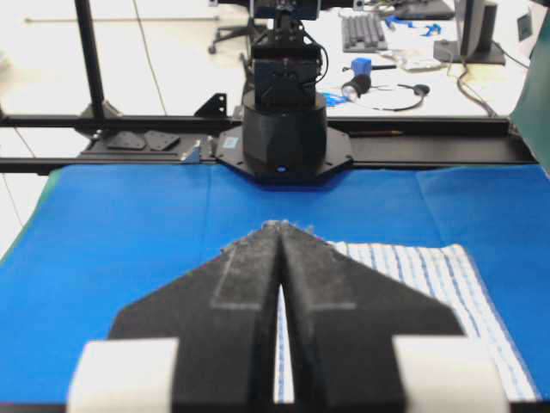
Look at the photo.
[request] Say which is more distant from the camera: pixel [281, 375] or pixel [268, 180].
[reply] pixel [268, 180]
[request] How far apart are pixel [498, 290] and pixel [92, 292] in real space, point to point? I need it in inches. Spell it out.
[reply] seventeen inches
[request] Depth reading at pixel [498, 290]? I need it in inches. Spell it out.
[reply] twenty-three inches
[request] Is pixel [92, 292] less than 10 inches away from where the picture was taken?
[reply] no
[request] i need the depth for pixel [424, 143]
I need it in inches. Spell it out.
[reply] thirty-six inches
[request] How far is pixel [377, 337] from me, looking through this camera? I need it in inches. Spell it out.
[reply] three inches
